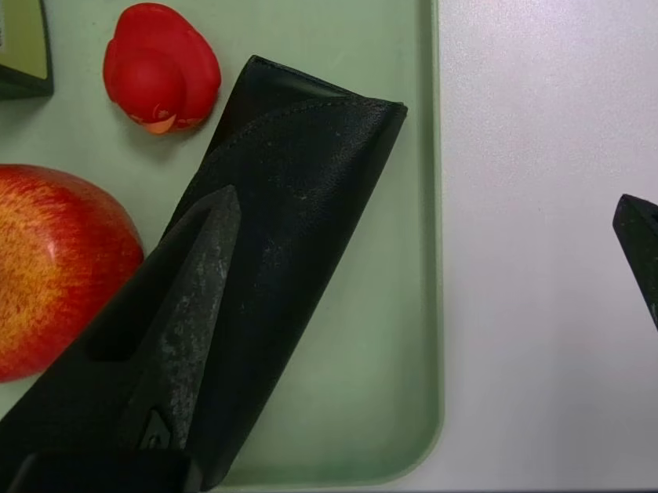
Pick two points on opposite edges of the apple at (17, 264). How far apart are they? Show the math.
Actual size ≈ 7.3 cm
Edges: (17, 164), (17, 379)
Size in the image = 379 - 164 = 215 px
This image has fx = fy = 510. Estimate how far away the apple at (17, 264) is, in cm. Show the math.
Depth = focal length * actual size / size in the image = 510 * 7.3 / 215 = 17.3 cm
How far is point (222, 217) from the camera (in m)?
0.111
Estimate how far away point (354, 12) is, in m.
0.224
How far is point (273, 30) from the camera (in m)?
0.224
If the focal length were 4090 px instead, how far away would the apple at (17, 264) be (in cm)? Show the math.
Depth = focal length * actual size / size in the image = 4090 * 7.3 / 215 = 138.9 cm
